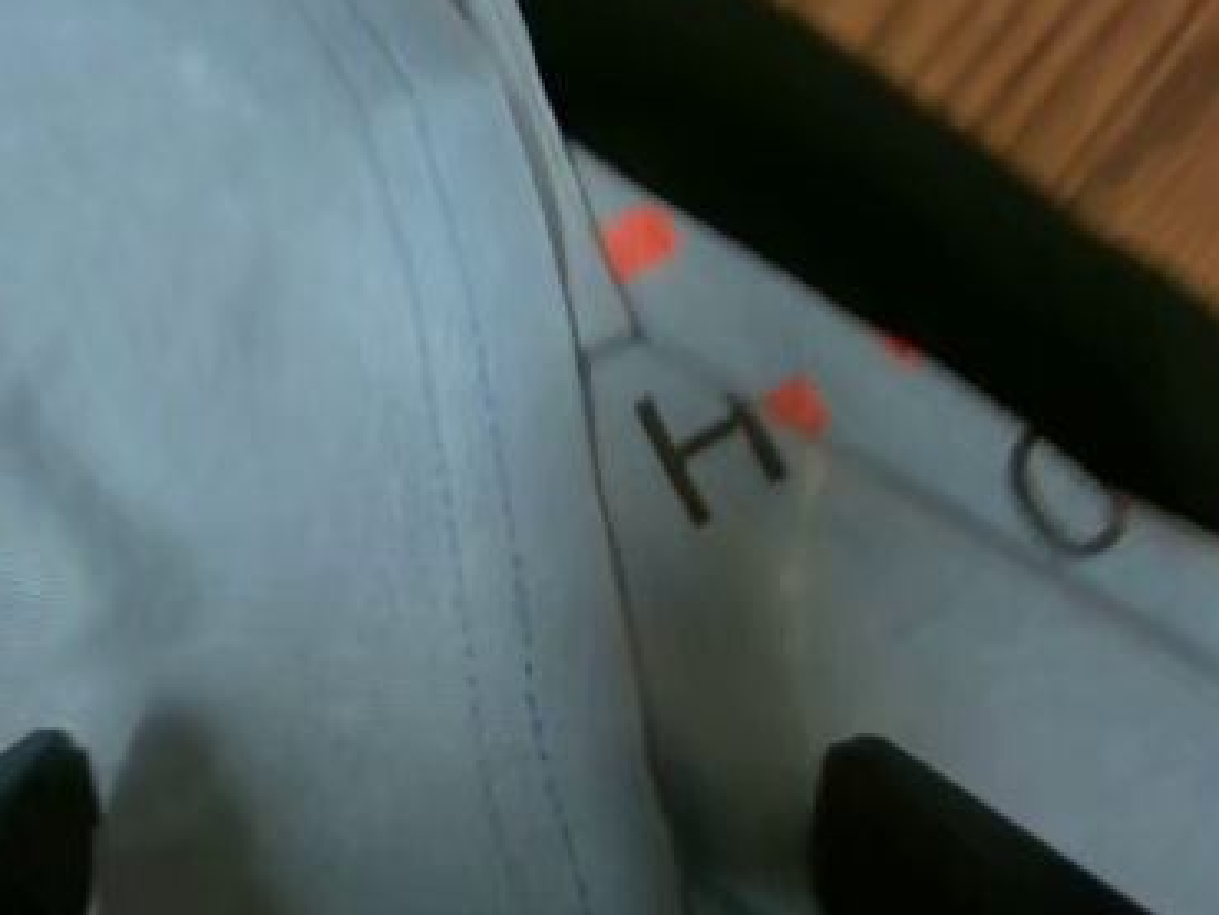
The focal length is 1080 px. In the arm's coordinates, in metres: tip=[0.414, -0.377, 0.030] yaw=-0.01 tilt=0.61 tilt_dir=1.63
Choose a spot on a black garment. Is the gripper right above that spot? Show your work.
Black garment: at (708, 94)
Where the gripper would land: (462, 754)
Offset right in the picture ≈ 0.029 m
Offset up in the picture ≈ 0.078 m
Picture right, in the arm's axes = (cos(yaw), sin(yaw)) = (cos(-0.01), sin(-0.01)) = (1.000, -0.010)
Picture up, in the arm's axes = (-sin(yaw), cos(yaw)) = (0.010, 1.000)
Move = offset right × picture right + offset up × picture up = 0.029 × (1.000, -0.010) + 0.078 × (0.010, 1.000) = (0.030, 0.078) m
Goal = tip + move = (0.414, -0.377) + (0.030, 0.078) = (0.444, -0.299) m
Length of the move = √(0.030² + 0.078²) = 0.084 m
Lined up (within 0.02 m)? 0.084 ≥ 0.02, so no
